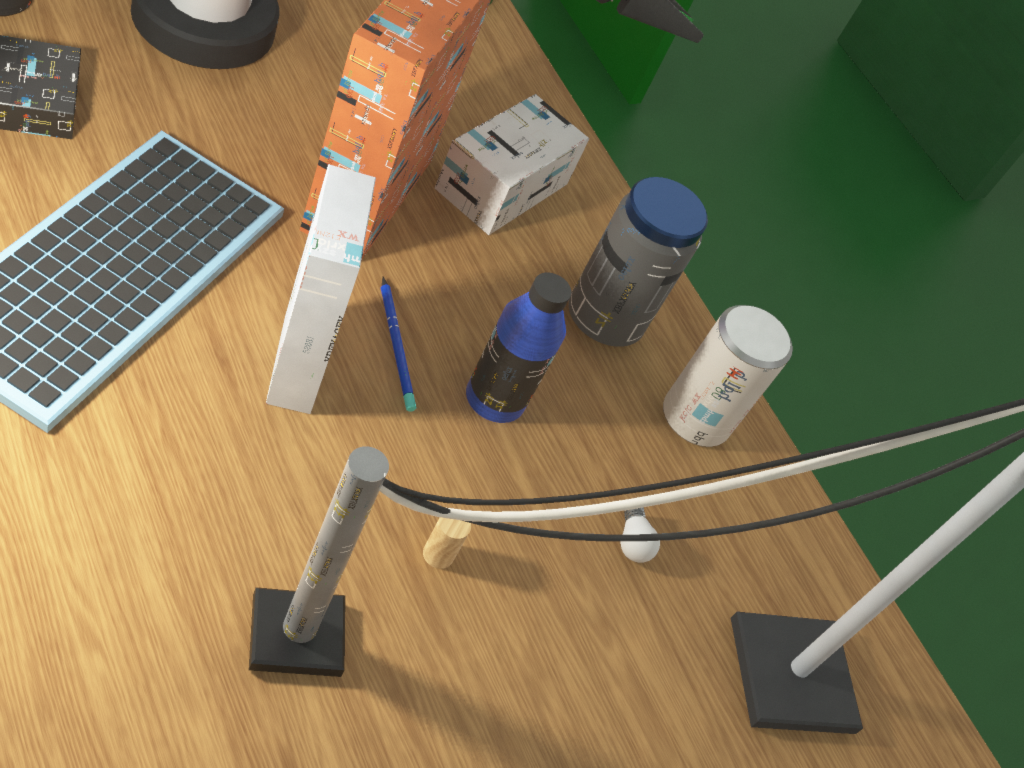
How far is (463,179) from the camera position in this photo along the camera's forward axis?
1.179 meters

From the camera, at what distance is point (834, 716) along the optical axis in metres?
0.978

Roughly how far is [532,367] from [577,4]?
7.192 ft

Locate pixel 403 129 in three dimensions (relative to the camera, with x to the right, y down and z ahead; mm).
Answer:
(-85, -199, 1006)

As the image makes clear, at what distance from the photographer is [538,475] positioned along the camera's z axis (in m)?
1.046

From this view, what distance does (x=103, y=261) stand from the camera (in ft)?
3.329

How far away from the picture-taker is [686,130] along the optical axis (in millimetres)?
2927

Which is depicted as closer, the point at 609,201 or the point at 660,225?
the point at 660,225

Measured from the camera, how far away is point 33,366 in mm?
937

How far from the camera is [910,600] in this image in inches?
90.45

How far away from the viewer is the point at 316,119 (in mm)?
1216

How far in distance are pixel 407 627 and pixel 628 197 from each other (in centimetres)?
39.8

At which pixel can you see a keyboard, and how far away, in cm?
[116, 271], 101.3 cm

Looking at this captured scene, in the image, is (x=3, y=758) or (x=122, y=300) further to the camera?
(x=122, y=300)

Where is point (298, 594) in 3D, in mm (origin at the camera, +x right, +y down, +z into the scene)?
(-139, 137, 837)

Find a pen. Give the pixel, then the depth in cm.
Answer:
(398, 346), 107.0 cm

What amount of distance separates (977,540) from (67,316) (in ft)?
6.357

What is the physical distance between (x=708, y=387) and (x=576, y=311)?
150 mm

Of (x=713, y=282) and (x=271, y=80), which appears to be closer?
(x=271, y=80)
